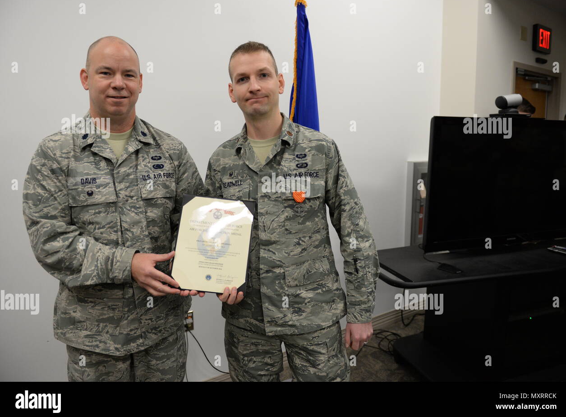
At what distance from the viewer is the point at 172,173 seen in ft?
4.30

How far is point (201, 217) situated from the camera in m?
1.20

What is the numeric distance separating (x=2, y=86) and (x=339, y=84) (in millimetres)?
1957

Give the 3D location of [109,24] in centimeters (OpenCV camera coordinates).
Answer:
(-84, -90, 168)

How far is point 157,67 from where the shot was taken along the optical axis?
1.82m

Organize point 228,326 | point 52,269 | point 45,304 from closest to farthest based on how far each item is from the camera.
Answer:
1. point 52,269
2. point 228,326
3. point 45,304

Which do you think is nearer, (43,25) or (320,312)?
(320,312)

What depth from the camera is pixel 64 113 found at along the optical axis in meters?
1.65

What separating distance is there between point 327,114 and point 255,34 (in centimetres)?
73

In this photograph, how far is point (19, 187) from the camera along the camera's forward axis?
1610 millimetres

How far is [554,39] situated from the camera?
12.6ft

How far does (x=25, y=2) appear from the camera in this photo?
1529mm

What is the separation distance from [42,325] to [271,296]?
4.09 feet

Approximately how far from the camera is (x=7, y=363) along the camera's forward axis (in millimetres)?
1665

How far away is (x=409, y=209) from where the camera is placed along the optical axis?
3082 mm

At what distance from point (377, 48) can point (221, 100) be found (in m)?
1.44

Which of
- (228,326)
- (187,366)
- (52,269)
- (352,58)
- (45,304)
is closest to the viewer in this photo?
(52,269)

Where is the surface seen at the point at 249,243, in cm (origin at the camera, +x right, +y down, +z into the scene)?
(-12, 12, 119)

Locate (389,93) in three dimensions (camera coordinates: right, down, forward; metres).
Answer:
(0.88, -0.95, 2.83)

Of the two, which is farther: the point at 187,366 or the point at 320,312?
the point at 187,366

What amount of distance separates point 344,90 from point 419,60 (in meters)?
0.98

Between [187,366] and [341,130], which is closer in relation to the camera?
[187,366]

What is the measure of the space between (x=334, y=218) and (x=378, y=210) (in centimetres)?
163
